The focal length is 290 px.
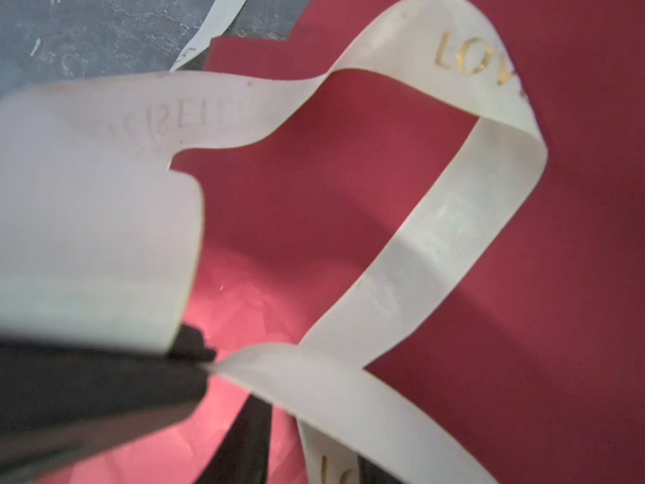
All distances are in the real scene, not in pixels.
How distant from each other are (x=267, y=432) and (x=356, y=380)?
0.033m

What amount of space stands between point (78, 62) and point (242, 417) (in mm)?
304

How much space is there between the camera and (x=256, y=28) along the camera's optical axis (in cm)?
17.9

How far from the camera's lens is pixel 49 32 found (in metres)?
0.248

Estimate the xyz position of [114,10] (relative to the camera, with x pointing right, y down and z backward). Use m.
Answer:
(-0.173, -0.180, -0.225)

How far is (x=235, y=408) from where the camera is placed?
0.112m

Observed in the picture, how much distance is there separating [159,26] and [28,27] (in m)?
0.176

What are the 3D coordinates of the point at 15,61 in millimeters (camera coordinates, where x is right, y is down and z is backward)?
(-295, -162, -258)

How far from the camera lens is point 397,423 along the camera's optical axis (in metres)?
0.065

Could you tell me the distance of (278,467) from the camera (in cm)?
10.1

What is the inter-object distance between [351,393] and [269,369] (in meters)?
0.020

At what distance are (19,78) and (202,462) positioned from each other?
1.165 ft

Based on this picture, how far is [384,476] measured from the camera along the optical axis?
62mm

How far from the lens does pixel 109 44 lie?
0.221 meters

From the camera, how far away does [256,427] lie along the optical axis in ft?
0.237

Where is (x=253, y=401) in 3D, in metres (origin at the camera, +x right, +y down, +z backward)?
(-0.019, 0.041, -0.080)

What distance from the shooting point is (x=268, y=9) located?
17.8cm
